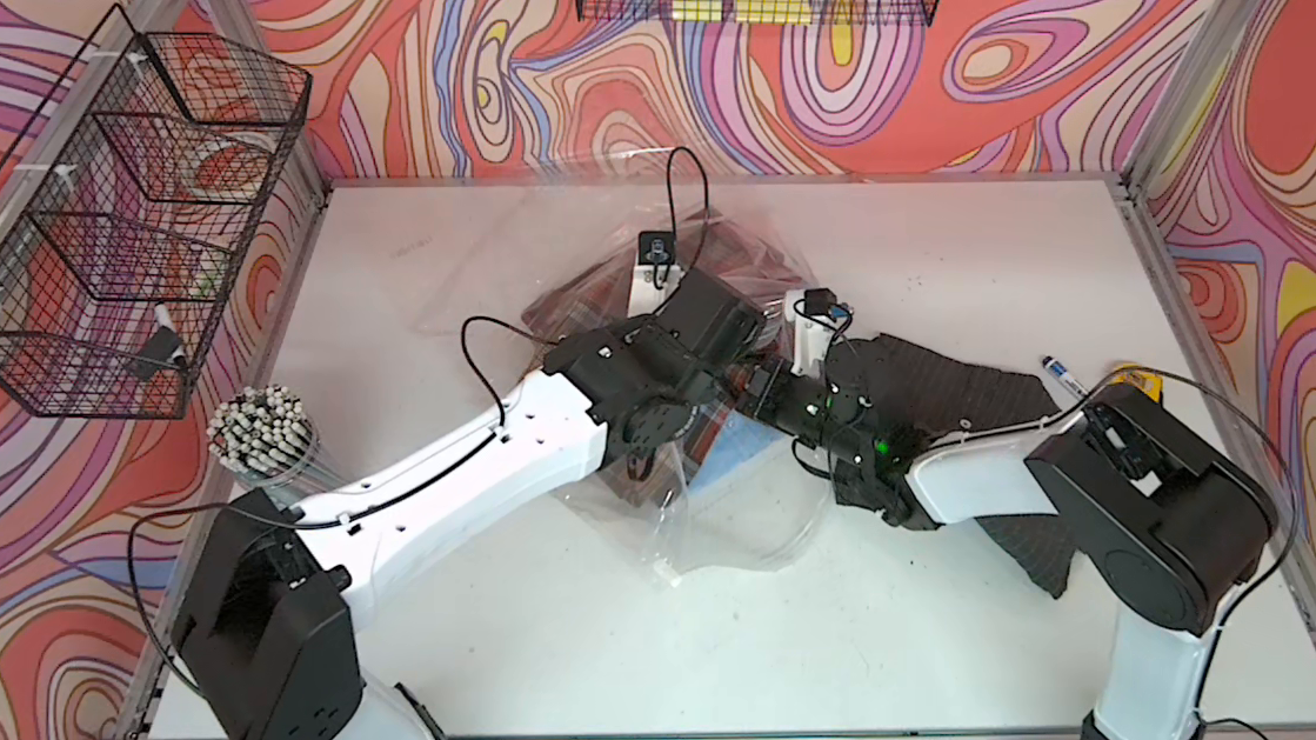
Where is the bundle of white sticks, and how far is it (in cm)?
(255, 428), 77.3 cm
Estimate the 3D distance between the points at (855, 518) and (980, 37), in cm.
62.6
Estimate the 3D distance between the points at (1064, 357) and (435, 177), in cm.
88.8
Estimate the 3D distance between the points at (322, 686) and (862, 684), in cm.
56.2
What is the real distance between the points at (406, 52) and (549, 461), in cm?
76.4
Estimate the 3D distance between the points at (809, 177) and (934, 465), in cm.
64.7
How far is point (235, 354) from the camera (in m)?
1.063
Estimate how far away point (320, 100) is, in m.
1.150
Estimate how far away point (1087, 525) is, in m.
0.522
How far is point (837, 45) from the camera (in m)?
1.112
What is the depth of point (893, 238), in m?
1.185
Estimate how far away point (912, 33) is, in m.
1.107
